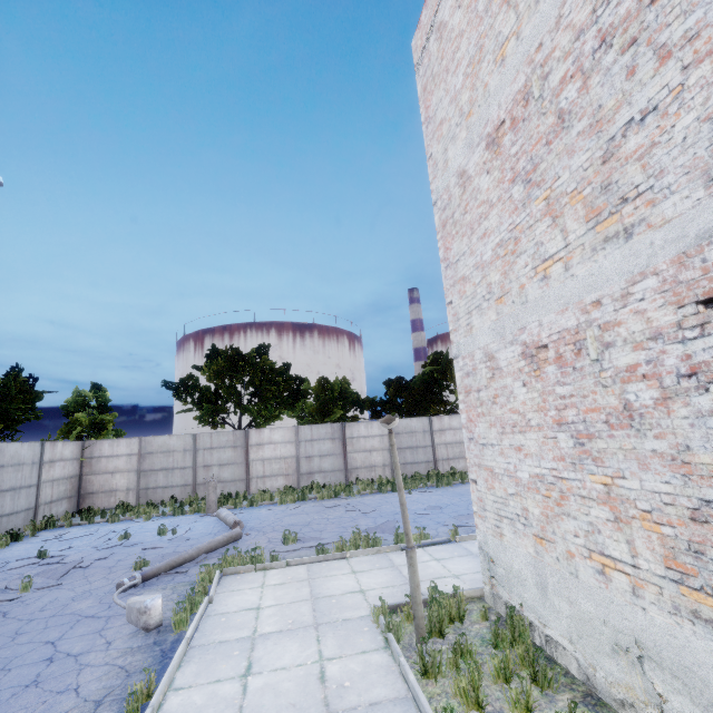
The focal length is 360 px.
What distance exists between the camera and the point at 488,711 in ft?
12.9

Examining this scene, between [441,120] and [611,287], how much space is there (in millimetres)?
5671

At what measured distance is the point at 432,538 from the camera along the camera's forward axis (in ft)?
33.2

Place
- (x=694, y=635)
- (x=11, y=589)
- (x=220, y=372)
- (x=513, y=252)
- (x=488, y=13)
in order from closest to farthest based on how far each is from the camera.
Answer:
(x=694, y=635), (x=513, y=252), (x=488, y=13), (x=11, y=589), (x=220, y=372)

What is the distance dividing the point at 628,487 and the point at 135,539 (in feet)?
47.3

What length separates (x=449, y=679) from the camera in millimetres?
4480

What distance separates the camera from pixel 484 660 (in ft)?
15.7

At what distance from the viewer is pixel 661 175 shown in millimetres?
3184

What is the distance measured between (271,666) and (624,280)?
6.56m

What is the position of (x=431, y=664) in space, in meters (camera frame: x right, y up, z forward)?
(0.95, -3.91, 4.53)

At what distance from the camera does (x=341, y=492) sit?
19.0 metres

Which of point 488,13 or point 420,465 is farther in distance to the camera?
point 420,465

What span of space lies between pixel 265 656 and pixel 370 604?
208 cm

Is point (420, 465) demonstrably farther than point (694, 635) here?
Yes

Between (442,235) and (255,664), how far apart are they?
8.06 metres

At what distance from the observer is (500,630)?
197 inches

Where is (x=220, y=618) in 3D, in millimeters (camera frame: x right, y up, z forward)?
(-2469, -4746, 6449)

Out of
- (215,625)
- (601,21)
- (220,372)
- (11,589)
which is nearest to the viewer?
(601,21)

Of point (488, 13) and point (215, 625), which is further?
point (215, 625)

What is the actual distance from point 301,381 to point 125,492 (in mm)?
11879

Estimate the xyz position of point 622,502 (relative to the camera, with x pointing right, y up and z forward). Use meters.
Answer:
(2.73, -1.51, 3.67)

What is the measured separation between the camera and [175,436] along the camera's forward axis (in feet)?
66.9

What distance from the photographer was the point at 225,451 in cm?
2075
